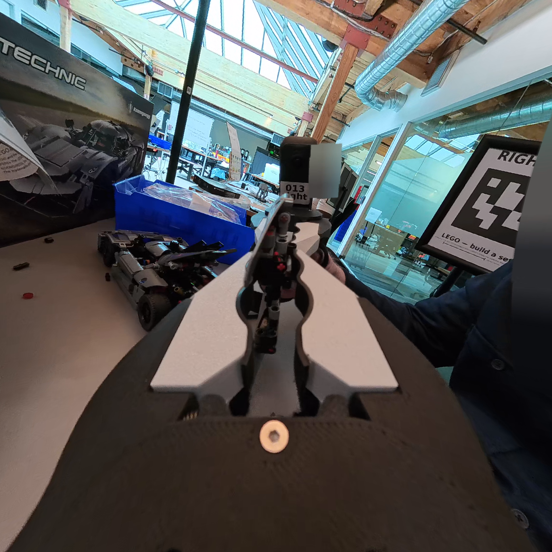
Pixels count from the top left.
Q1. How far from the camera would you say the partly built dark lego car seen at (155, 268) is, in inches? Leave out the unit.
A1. 12.4

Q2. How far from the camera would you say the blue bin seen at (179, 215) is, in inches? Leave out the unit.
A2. 18.0

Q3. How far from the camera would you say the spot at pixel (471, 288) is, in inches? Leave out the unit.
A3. 15.8

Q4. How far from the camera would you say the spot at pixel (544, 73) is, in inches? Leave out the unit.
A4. 72.4

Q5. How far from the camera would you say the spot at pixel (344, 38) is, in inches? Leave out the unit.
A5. 124.1

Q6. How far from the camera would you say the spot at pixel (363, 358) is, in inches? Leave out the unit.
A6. 2.7

